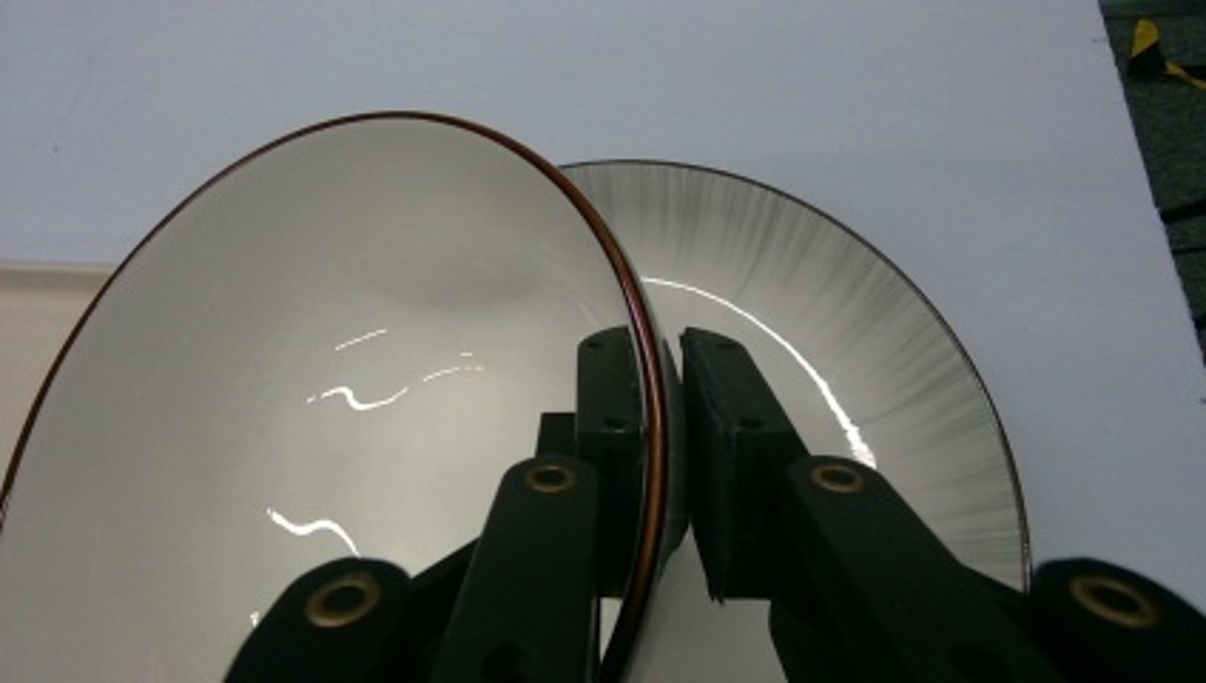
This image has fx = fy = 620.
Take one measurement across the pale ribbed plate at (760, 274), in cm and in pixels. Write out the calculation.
Physical span ≈ 12.3 cm
Opposite edges: (611, 163), (1017, 490)
Span in pixels = √((1017 - 611)² + (490 - 163)²) = 521 px
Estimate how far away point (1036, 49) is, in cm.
19.8
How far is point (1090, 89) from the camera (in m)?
0.187
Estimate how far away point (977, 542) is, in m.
0.129
